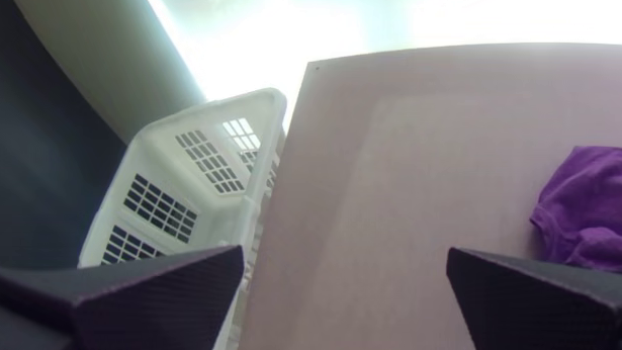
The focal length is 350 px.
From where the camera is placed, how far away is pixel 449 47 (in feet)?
1.81

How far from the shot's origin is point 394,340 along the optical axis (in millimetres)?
316

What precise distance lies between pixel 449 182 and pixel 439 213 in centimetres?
4.6

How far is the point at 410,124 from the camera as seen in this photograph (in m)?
0.47

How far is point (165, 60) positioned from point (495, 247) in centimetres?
92.2

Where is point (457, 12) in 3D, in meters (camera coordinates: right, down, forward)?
(0.289, -0.328, 0.603)

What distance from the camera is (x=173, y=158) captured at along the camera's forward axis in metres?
0.76

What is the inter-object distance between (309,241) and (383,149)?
159 mm

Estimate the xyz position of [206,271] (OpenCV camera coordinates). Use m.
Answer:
(-0.027, 0.025, 0.086)

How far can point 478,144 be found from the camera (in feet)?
1.37

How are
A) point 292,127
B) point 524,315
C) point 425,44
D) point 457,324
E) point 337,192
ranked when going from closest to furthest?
point 524,315, point 457,324, point 337,192, point 292,127, point 425,44

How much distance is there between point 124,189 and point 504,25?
0.86 m

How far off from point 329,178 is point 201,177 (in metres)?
0.44

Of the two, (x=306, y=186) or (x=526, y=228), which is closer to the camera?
(x=526, y=228)

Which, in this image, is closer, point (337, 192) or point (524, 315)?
point (524, 315)

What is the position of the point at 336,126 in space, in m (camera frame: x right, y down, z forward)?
(0.037, -0.072, 0.518)

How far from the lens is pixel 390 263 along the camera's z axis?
36.8 cm

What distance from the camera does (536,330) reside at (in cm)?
5.7

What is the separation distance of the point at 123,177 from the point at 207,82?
37.8 centimetres

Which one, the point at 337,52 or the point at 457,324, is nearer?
the point at 457,324

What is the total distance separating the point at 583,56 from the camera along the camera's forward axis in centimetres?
44.2

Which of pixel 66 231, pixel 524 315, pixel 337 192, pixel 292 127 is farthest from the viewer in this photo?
pixel 66 231

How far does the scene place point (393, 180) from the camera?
1.411 feet
